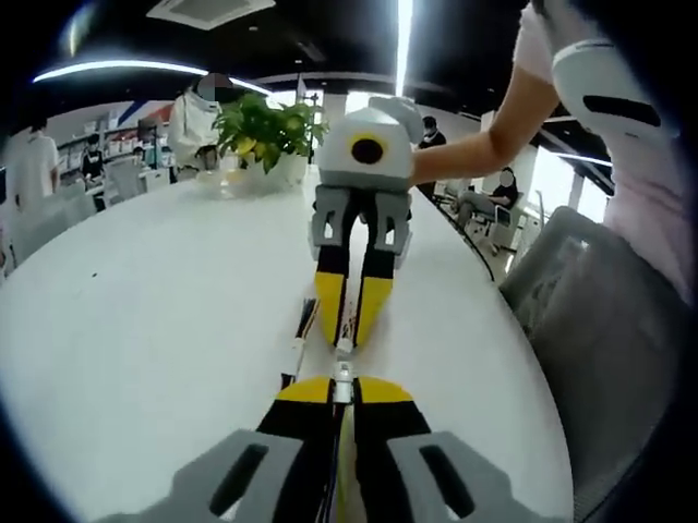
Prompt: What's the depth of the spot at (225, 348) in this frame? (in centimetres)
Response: 16 cm

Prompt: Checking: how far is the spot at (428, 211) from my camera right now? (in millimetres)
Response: 694 mm

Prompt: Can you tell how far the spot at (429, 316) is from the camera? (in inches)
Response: 9 in

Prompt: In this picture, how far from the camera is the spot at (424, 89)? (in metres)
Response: 3.58 m

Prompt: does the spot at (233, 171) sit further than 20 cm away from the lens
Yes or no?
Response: Yes

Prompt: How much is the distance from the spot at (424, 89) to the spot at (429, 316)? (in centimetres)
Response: 539 cm

